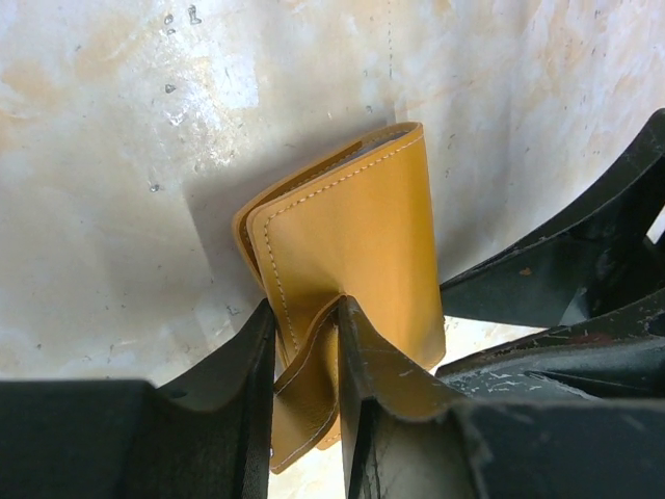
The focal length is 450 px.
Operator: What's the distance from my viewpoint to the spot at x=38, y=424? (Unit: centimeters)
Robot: 3.1 centimeters
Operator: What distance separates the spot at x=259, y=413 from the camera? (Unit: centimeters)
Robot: 9.8 centimeters
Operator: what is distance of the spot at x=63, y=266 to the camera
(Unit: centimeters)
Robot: 11.1 centimeters
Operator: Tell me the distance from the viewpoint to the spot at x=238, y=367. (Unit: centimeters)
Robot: 8.8 centimeters
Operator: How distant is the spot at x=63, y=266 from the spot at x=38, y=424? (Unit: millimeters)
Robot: 94 millimeters
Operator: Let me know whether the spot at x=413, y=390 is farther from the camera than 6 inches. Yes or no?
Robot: no
